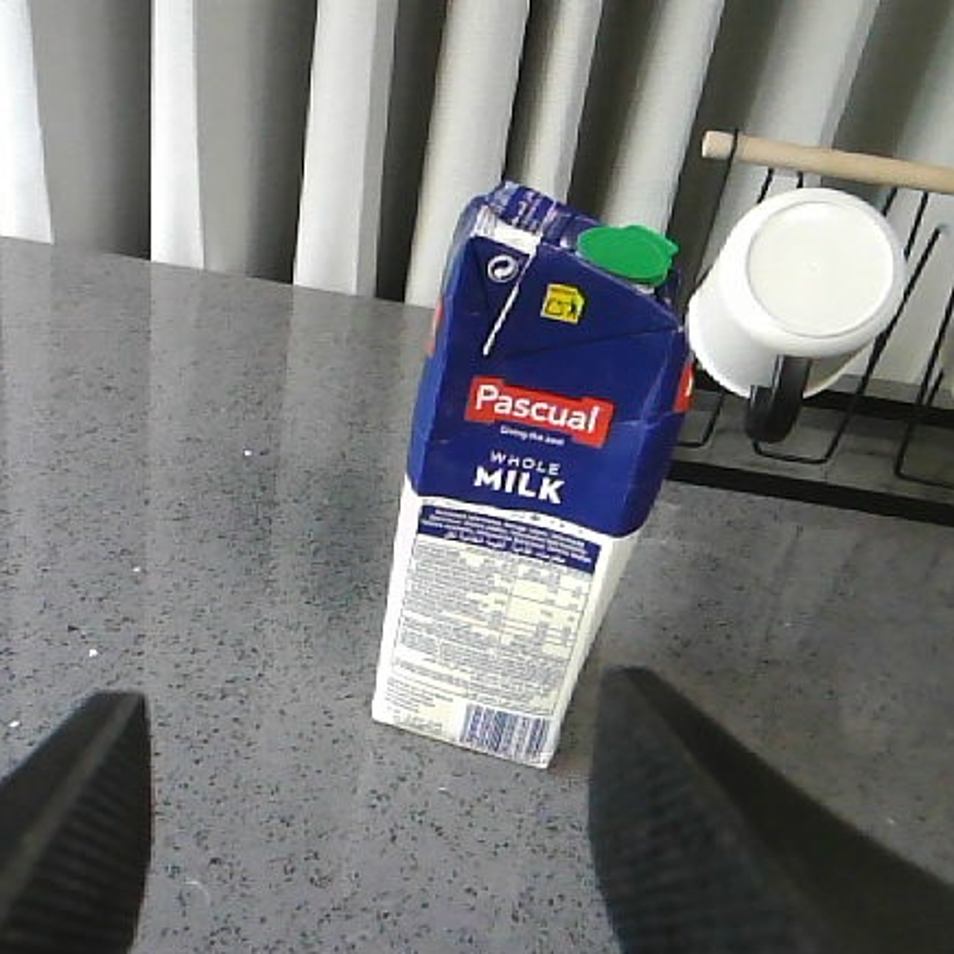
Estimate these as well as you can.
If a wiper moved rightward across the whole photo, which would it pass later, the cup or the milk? The cup.
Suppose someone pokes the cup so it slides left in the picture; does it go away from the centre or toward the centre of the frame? Toward the centre.
